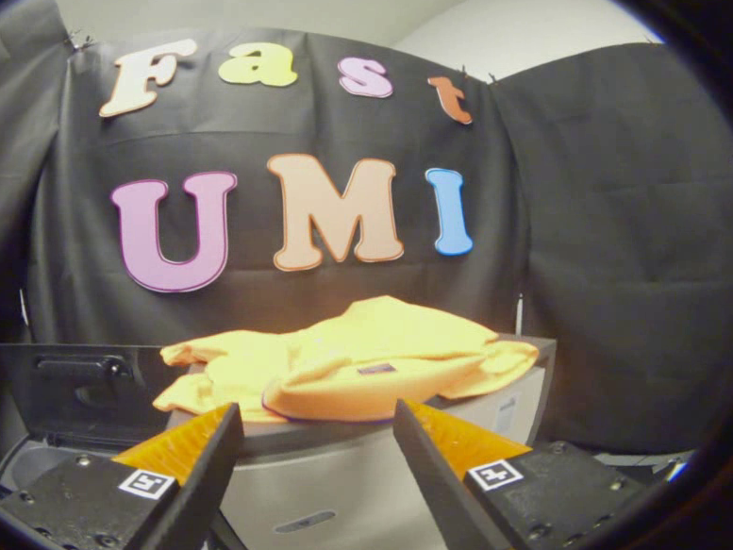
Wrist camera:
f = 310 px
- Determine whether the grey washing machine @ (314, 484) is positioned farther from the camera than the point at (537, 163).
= Nope
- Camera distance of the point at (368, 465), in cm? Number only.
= 19.4
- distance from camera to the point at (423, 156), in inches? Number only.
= 33.1
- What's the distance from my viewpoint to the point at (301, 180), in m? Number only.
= 0.673
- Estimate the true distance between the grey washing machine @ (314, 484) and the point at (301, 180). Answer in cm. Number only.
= 66.7
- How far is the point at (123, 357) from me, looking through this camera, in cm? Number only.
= 32.6
